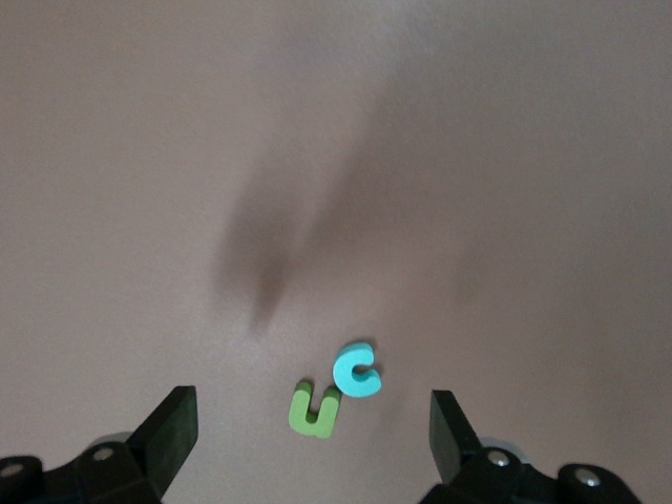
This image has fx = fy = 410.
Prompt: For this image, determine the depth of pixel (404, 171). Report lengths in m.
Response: 0.189 m

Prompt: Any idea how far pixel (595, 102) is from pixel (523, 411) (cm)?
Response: 15.4 cm

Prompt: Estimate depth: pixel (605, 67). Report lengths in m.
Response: 0.178 m

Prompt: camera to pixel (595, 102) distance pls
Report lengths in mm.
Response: 181 mm

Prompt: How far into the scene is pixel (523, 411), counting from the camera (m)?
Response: 0.210 m

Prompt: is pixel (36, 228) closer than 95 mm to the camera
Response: No

